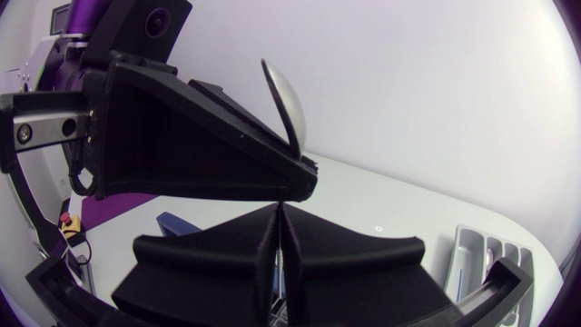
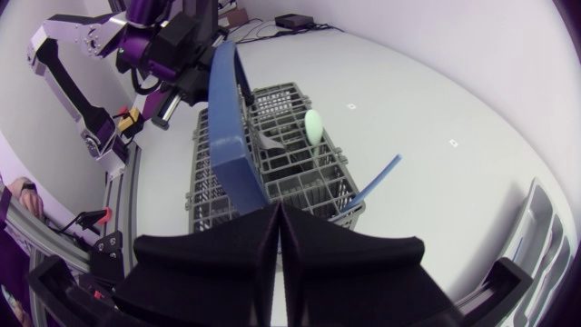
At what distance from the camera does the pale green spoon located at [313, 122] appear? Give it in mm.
It's 186 mm away.
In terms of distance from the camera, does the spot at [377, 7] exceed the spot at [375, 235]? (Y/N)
Y
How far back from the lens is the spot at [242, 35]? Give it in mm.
1037 mm, roughly.
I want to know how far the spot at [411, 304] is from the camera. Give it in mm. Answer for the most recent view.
It's roughly 28 mm from the lens.
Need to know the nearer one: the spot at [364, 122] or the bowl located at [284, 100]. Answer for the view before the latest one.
Pretty sure it's the bowl located at [284, 100].
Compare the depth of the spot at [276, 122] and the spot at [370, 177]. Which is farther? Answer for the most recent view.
The farther one is the spot at [370, 177].
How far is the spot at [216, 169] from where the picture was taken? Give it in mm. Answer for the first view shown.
About 74 mm.
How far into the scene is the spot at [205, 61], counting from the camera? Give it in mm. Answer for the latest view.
222 mm from the camera.
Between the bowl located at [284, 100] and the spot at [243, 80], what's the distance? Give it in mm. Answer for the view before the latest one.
About 1033 mm apart.
